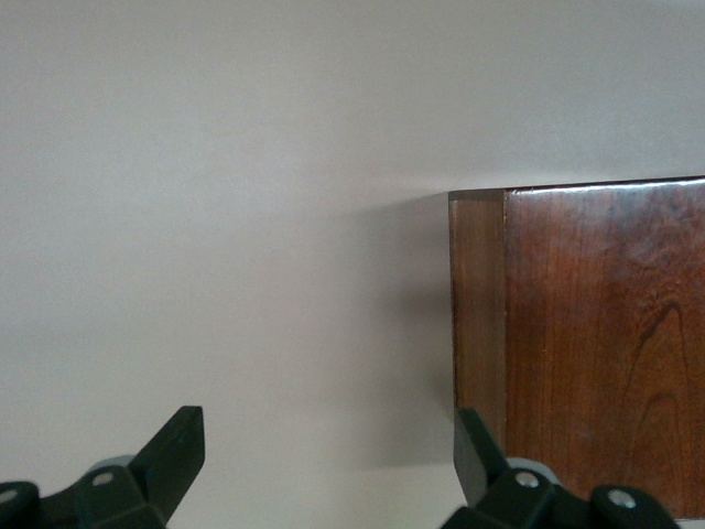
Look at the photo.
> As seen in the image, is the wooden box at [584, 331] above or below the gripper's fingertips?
The wooden box at [584, 331] appears above the gripper's fingertips in the image.
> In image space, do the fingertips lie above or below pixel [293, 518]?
The fingertips appear above pixel [293, 518] in the photo.
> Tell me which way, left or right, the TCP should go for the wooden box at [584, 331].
The wooden box at [584, 331]? right.
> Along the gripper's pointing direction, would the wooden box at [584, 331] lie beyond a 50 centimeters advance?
no
